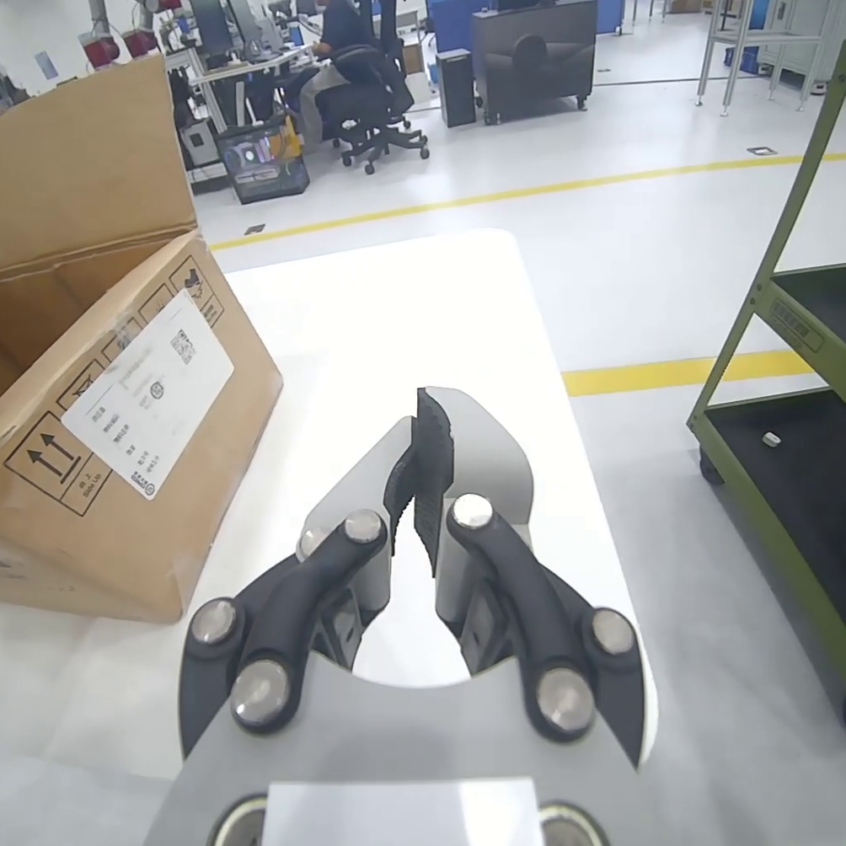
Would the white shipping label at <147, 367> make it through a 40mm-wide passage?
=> No.
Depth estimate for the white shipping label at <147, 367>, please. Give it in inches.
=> About 9.8in.
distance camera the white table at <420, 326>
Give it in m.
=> About 0.438m.
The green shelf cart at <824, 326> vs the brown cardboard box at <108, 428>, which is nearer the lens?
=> The brown cardboard box.
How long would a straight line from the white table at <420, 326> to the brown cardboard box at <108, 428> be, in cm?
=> About 29.7cm.
